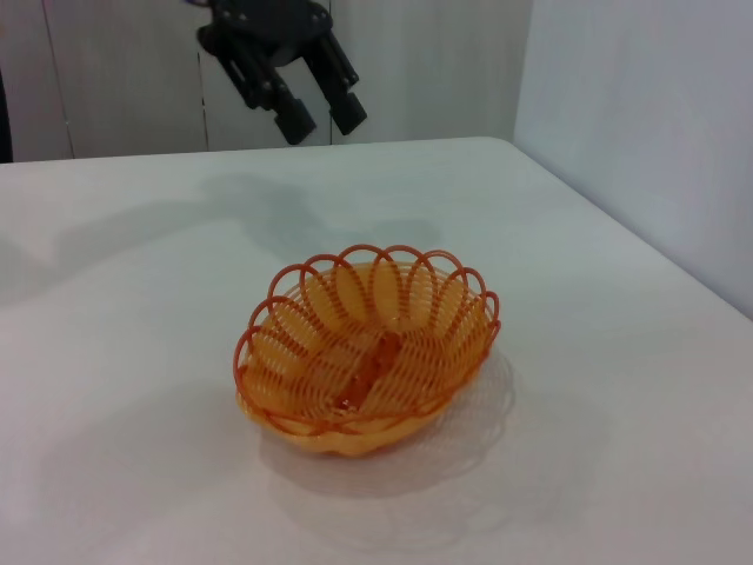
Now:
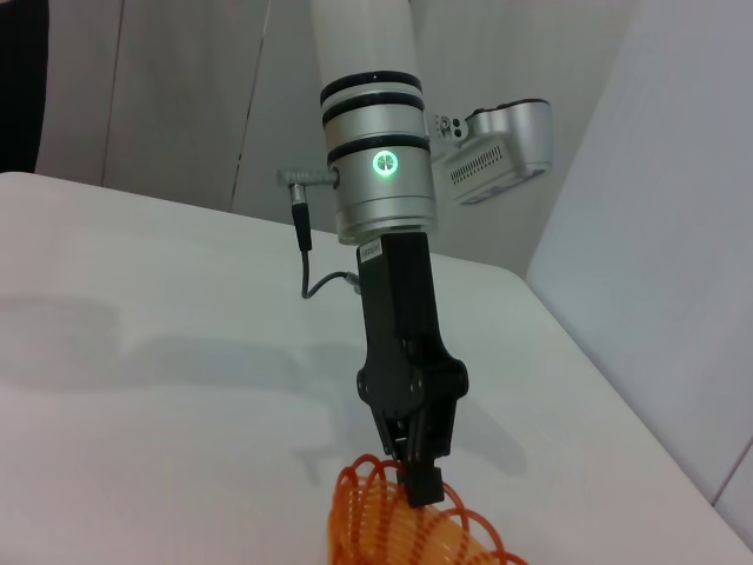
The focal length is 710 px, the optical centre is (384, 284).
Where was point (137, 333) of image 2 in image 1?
[116, 303]
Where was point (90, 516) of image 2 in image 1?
[101, 500]
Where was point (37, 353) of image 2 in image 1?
[15, 350]
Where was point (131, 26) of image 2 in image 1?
out of view
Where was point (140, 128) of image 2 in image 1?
[95, 96]
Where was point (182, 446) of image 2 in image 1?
[186, 406]
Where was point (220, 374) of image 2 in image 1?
[212, 323]
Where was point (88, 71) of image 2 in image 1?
[24, 51]
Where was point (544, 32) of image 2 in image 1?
out of view
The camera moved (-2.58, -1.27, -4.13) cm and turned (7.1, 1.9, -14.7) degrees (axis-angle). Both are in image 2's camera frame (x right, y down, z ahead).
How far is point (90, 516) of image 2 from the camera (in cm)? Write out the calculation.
Same point in image 1: (101, 500)
Lens distortion: small
With the camera's turn undone = (101, 500) rotated by (-7.1, -1.9, 14.7) degrees = (1, 515)
Parallax in x = 1 - 90 = -89 px
Pixels from centre = 1 - 384 = -383 px
Depth = (focal length · move right - pixels from centre · move ahead) / parallax = (710 · (-2.58) - (-383) · (-4.13)) / (-89) = (-1831.8 - 1581.79) / (-89) = -3413.59 / (-89) = 38.4 cm
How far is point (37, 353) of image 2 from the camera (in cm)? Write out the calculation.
Same point in image 1: (15, 350)
Lens distortion: small
With the camera's turn undone = (15, 350) rotated by (-7.1, -1.9, 14.7) degrees = (-36, 339)
Parallax in x = -36 - 37 = -73 px
Pixels from centre = -36 - 384 = -420 px
Depth = (focal length · move right - pixels from centre · move ahead) / parallax = (710 · (-2.58) - (-420) · (-4.13)) / (-73) = (-1831.8 - 1734.6) / (-73) = -3566.4 / (-73) = 48.9 cm
